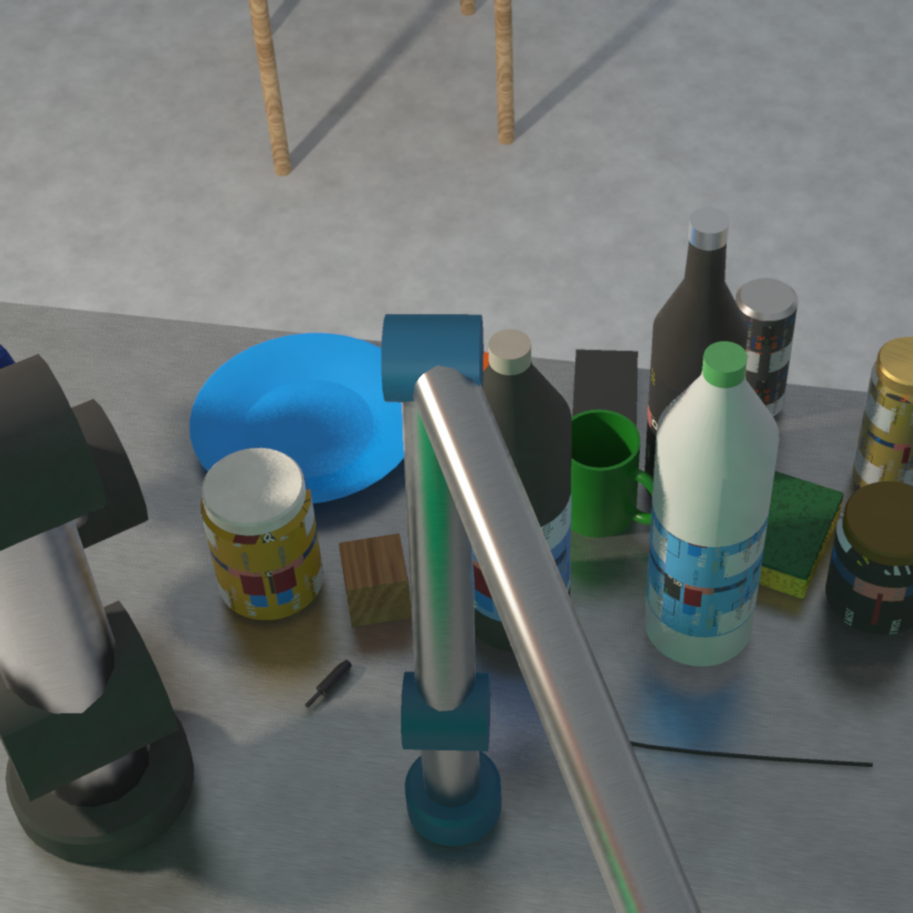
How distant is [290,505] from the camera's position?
1.39 meters

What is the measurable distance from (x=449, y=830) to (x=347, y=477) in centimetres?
37.3

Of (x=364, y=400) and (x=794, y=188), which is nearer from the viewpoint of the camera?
(x=364, y=400)

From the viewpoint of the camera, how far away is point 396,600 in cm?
144.4

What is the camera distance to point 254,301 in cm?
274.1

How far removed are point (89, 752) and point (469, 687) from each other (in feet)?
0.90

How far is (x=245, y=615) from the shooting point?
1.47 metres

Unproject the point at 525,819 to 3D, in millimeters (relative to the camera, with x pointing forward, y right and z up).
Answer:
(1337, 52, -275)

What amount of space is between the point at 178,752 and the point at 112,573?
0.726 feet

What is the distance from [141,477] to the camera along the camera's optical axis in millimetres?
1581

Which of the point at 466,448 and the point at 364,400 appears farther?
the point at 364,400

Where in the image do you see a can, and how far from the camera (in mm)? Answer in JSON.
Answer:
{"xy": [768, 337], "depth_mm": 1510}

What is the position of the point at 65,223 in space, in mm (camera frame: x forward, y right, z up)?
(2884, -640, 382)

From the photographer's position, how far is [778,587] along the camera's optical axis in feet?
4.80

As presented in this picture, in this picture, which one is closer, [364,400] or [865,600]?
[865,600]

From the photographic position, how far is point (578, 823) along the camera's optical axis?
4.372ft

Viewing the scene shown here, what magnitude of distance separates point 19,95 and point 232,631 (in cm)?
192.1

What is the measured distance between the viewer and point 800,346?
2.63m

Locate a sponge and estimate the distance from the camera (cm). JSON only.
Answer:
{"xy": [797, 532], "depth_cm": 146.8}
